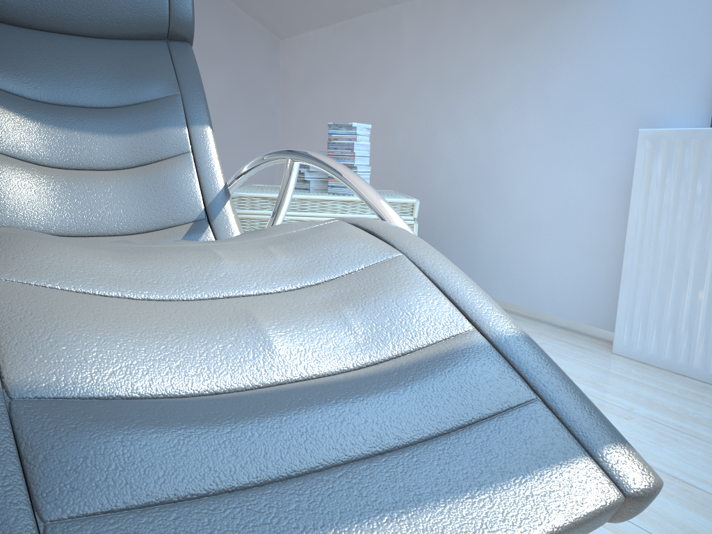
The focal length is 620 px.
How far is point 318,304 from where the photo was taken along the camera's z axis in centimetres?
77

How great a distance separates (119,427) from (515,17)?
8.74 feet

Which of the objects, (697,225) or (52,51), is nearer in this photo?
(52,51)

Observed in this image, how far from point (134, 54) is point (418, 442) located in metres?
1.55

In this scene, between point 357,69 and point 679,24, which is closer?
point 679,24

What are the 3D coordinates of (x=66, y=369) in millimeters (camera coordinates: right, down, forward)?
(-256, 91, 545)

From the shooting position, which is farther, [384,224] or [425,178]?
[425,178]

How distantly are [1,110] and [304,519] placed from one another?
1374 mm

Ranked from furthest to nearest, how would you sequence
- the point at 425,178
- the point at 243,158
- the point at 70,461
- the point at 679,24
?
the point at 243,158
the point at 425,178
the point at 679,24
the point at 70,461

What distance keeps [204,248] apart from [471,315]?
378 mm

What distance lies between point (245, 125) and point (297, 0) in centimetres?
102

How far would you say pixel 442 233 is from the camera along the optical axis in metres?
3.18

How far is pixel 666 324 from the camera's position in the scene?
207 cm

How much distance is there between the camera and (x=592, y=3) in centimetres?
238

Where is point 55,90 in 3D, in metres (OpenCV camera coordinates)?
(-0.77, -0.45, 1.58)

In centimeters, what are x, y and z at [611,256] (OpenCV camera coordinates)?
(98, -4, 237)

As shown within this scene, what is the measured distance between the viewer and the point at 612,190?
2.35 meters

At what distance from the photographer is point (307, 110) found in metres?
4.29

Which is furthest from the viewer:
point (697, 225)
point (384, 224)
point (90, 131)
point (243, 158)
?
point (243, 158)

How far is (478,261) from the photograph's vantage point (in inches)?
117

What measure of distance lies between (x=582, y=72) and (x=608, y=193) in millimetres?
495

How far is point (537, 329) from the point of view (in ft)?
8.32

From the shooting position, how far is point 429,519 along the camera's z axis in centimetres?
52
